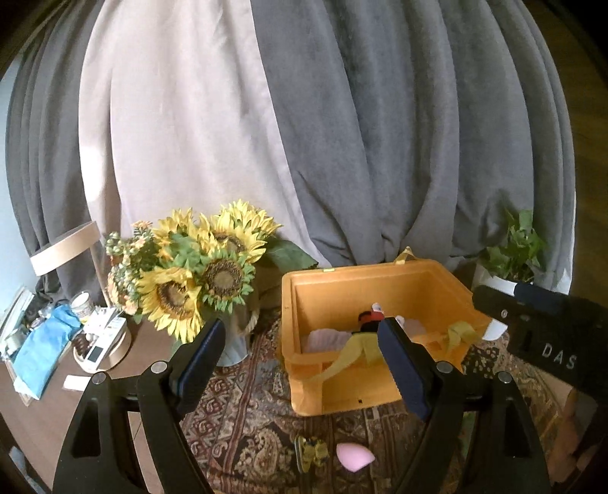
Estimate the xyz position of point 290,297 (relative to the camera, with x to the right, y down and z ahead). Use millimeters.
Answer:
(-14, 56, 334)

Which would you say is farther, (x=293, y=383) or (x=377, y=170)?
(x=377, y=170)

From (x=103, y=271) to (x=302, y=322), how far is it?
51.9 centimetres

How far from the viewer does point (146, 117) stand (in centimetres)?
31.1

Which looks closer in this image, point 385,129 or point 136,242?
point 136,242

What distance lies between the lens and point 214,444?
0.789 ft

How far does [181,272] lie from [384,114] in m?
0.384

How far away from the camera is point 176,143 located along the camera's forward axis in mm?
354

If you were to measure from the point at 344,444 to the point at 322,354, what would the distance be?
0.464ft

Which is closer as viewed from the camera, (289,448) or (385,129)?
(289,448)

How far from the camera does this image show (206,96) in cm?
31.6

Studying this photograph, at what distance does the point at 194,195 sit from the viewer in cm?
41.1

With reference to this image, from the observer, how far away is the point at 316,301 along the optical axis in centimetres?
40.5

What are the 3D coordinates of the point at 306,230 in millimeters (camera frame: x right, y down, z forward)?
(13, -62, 525)

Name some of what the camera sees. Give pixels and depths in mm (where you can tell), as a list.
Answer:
- orange bin (380,274): 396 mm
- blue cloth (42,350)
- pink egg-shaped sponge (355,456)
- pale pink cloth (327,340): 360 mm

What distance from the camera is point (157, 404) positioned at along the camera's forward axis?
52 millimetres

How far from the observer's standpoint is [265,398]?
12.51 inches

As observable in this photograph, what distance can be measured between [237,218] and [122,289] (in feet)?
0.636
